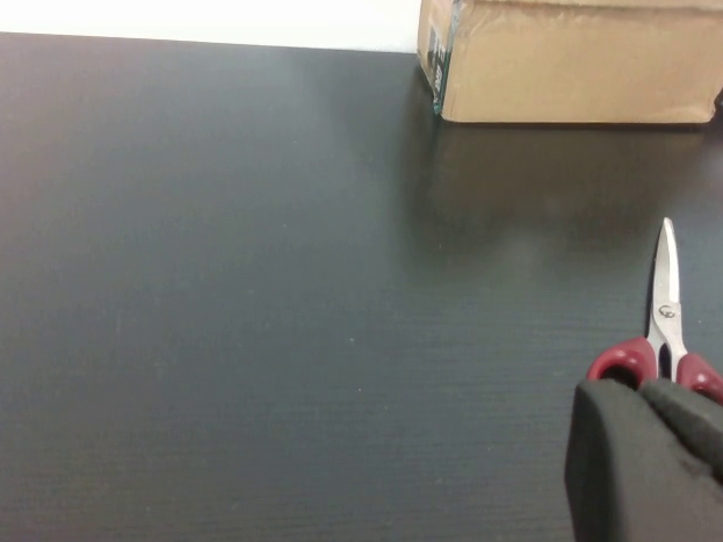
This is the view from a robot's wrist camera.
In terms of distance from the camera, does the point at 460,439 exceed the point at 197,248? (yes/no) No
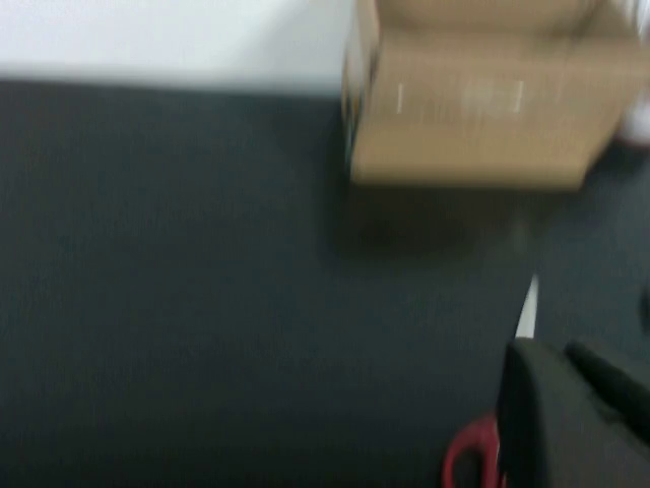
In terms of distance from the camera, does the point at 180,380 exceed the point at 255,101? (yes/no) No
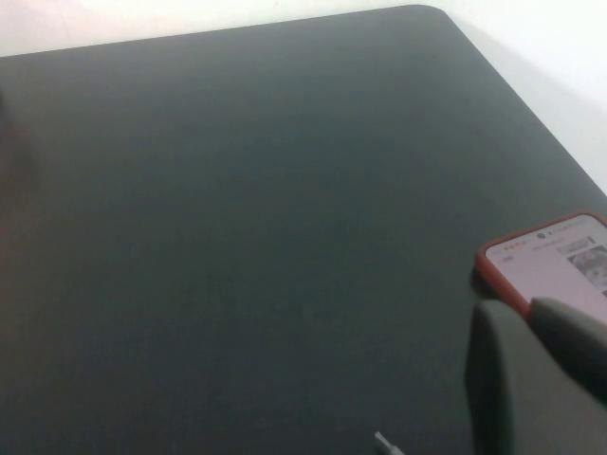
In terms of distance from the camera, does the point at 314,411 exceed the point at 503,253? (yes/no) No
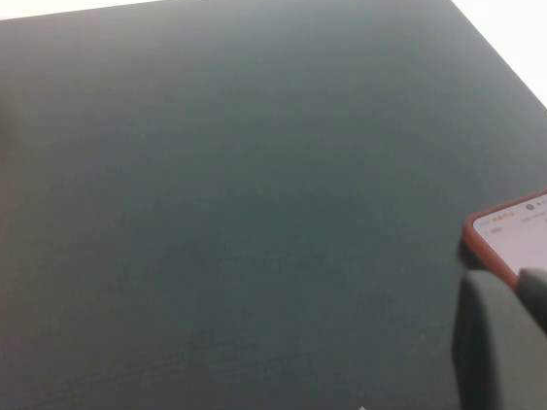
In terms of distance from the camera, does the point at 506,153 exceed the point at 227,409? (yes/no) Yes
